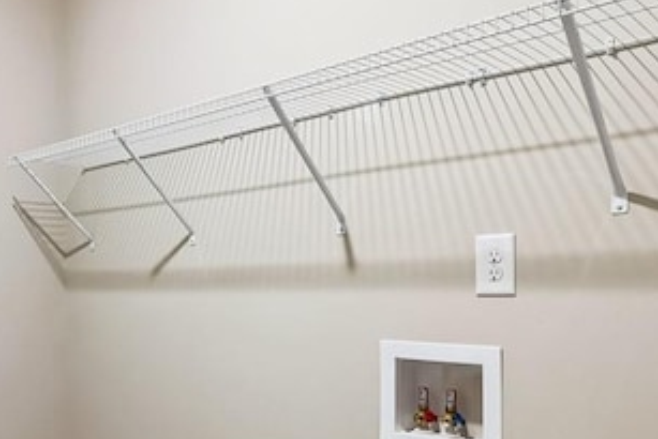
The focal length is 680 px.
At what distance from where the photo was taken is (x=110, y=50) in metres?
2.39

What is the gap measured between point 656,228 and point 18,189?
200cm

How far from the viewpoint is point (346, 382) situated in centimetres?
167

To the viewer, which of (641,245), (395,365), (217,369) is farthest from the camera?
(217,369)

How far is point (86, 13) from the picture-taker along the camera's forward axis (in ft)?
8.23

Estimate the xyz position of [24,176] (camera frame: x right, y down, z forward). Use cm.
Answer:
(-111, -16, 238)

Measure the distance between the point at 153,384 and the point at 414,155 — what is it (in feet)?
3.76

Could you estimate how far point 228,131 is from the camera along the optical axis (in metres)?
1.99

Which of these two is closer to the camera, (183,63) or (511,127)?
(511,127)

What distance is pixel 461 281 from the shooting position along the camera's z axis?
1517 millimetres

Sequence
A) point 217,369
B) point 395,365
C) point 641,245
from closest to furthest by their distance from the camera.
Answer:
point 641,245, point 395,365, point 217,369

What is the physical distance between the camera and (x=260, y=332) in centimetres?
186

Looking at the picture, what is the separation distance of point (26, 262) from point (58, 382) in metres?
0.47

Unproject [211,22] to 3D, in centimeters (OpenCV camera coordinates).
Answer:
(-36, -58, 207)

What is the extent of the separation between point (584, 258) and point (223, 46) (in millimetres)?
1171

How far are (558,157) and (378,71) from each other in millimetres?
415

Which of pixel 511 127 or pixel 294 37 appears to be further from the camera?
pixel 294 37

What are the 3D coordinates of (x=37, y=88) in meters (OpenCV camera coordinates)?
(-1.09, -0.49, 2.48)

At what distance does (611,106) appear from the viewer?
1369mm

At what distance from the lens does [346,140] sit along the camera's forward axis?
5.67ft

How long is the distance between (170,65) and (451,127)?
1023 millimetres

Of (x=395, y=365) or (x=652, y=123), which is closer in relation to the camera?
(x=652, y=123)

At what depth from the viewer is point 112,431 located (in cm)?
225
